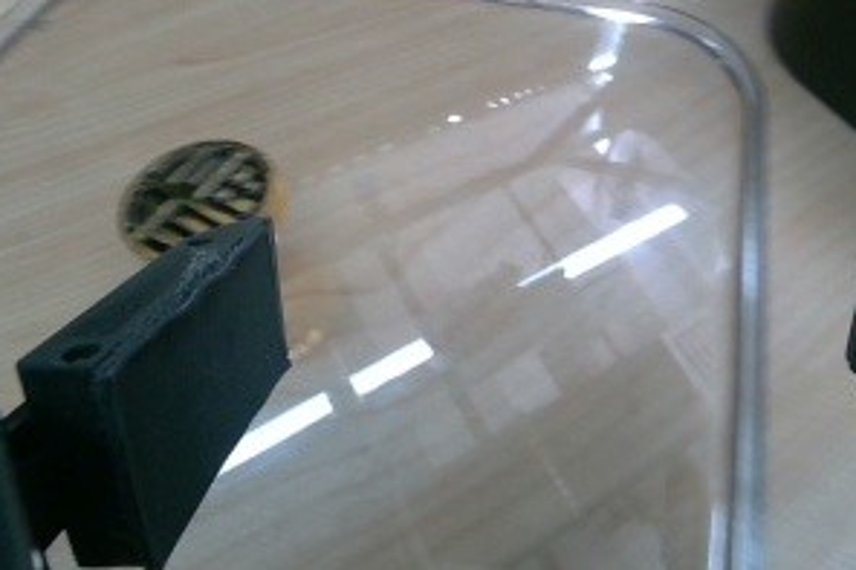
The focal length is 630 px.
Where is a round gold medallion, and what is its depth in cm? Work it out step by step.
Position in the image: (203, 186)
Endpoints: (121, 217), (269, 167)
Span in the image = sqrt((269 - 121)^2 + (217 - 167)^2) = 156 px
True span: about 3.1 cm
Depth = focal length * true span / span in the image = 630 * 3.1 / 156 = 12.5 cm
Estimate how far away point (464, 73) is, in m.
0.200
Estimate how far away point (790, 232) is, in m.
0.166
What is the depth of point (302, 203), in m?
0.172
